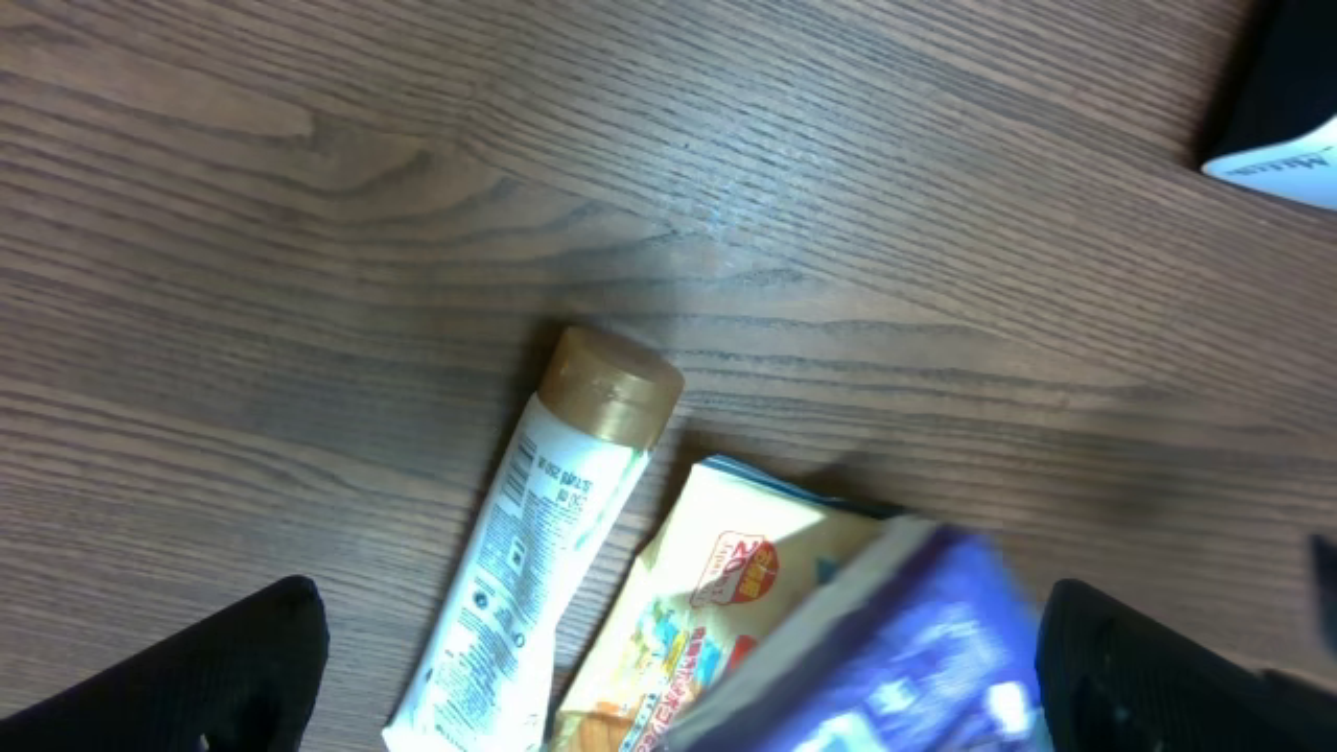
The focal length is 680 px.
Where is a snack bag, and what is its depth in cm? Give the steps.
Pixel: (755, 542)
Edge pixels: (557, 716), (799, 490)
Size in pixels = √((799 − 557)² + (716 − 490)²) = 331 px
True size ≈ 14.9 cm
Depth = focal length × true size / size in pixels = 680 × 14.9 / 331 = 30.6 cm
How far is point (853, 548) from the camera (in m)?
0.285
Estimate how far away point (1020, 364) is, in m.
0.296
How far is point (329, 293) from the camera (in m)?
0.250
